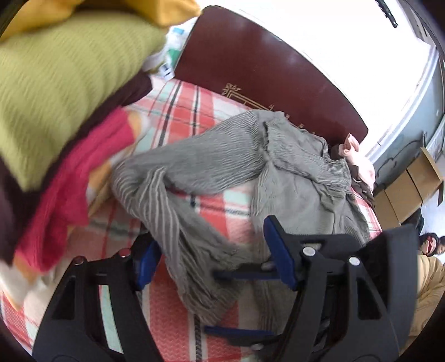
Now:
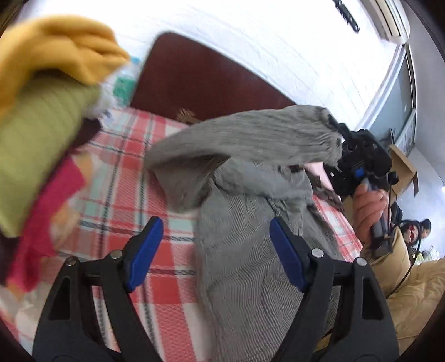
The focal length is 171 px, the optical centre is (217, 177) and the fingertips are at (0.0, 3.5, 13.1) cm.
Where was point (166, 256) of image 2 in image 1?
[221, 232]
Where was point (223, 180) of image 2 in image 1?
[275, 157]
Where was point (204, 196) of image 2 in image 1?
[259, 169]
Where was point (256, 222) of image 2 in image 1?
[305, 202]
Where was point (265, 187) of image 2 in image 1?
[310, 169]
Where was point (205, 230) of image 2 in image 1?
[261, 205]
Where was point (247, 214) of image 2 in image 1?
[297, 194]
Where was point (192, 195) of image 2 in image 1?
[246, 168]
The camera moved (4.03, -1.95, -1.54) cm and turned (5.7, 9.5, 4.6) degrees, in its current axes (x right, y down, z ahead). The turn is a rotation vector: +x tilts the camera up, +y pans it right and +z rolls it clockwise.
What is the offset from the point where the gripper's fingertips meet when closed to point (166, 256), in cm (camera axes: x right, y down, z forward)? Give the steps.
Match in image 1: (221, 232)
Lens distortion: too large to triangulate
Depth by eye ≈ 17.7 cm
Right of the camera ≈ -5.9 cm
Down from the camera ≈ 9.1 cm
Offset = (right, down, depth) − fingertips = (-5.9, 9.1, 17.7) − (0.0, 3.5, 13.1) = (-5.9, 5.6, 4.6) cm
Between the fingers? no
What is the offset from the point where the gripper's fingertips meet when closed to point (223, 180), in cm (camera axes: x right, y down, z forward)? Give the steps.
Match in image 1: (275, 157)
Lens distortion: too large to triangulate
Depth by eye ≈ 32.7 cm
Right of the camera = (x − centre x) × depth ÷ focal length = (223 − 217) × 32.7 ÷ 171 = 1.1 cm
Down from the camera = (y − centre y) × depth ÷ focal length = (180 − 177) × 32.7 ÷ 171 = 0.6 cm
Offset = (right, down, depth) − fingertips = (1.1, 0.6, 32.7) − (0.0, 3.5, 13.1) = (1.1, -2.9, 19.6) cm
Between the fingers? no
